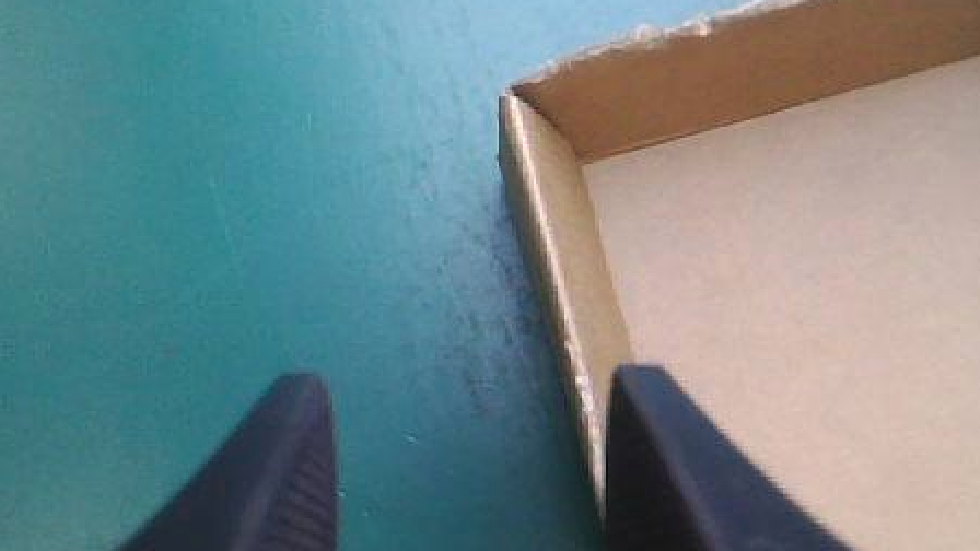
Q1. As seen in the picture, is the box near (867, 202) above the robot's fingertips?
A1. Yes.

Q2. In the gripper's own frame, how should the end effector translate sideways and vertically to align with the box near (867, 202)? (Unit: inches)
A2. The alignment correction needed for the box near (867, 202) in the gripper's frame is 5.4 inches to the right and 2.7 inches down.

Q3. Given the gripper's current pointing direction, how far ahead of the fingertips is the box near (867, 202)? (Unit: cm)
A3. In the pointing direction, the distance still to close between the jaws and the box near (867, 202) is 23.5 centimeters.

